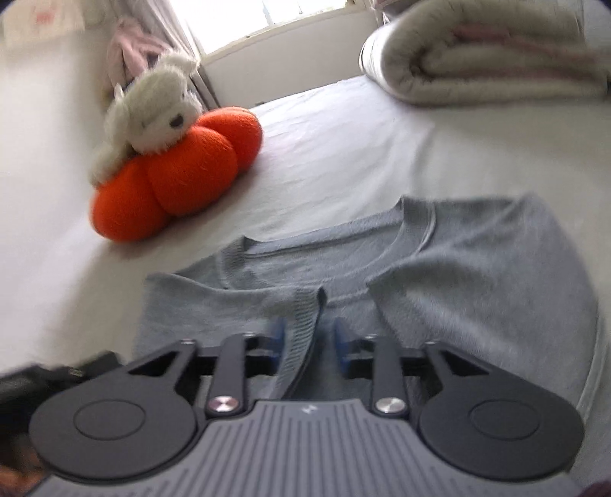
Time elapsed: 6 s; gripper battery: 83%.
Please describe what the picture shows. A gripper is positioned in front of a partly folded grey garment on a white-covered bed, with a plush toy, a bright orange cushion and rolled bedding behind it.
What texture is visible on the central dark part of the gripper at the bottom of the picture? It has a series of narrow parallel ridges.
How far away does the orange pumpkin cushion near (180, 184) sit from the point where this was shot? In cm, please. Around 34.2 cm.
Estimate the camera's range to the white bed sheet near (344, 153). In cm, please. Around 38.6 cm.
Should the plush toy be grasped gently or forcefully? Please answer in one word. Gently
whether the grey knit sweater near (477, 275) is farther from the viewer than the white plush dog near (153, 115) No.
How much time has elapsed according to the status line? The elapsed time is 6 s.
